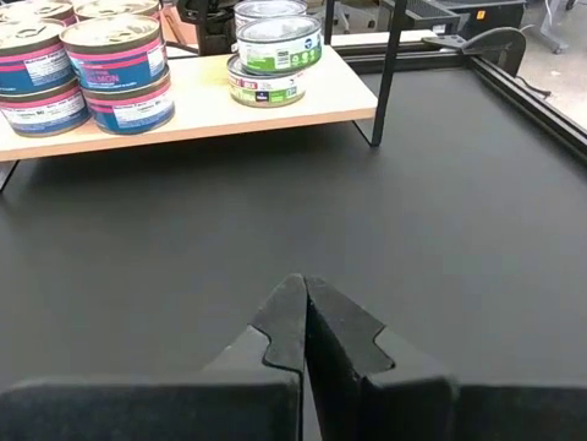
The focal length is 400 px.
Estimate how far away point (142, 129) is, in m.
0.377
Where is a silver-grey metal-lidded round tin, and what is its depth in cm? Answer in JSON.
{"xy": [279, 42], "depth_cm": 36.8}
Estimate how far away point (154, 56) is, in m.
0.351
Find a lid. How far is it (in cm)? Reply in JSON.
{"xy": [115, 30], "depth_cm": 34.6}
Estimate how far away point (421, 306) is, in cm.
27.7
